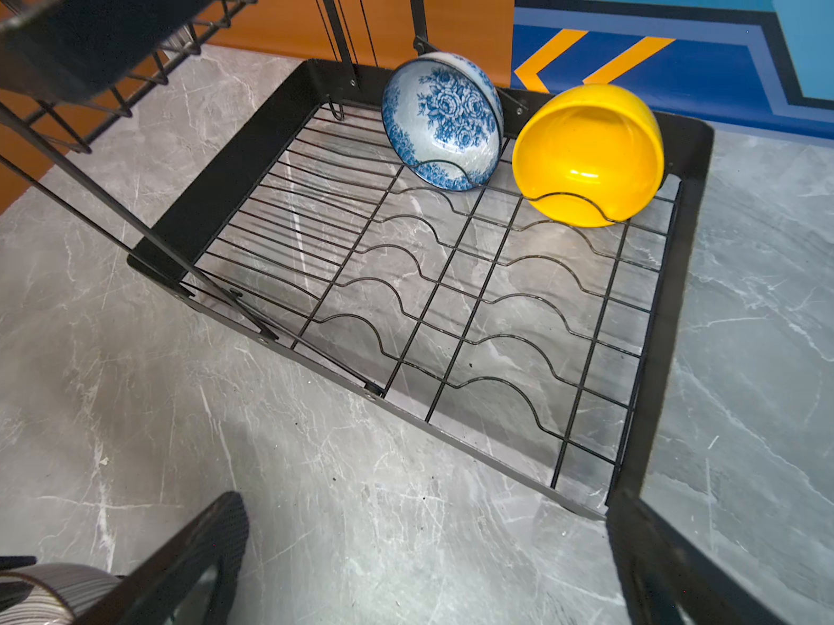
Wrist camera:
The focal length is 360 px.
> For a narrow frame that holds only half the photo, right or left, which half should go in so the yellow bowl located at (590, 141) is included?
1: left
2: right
2: right
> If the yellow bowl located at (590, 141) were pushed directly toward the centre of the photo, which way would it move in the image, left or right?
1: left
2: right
1: left
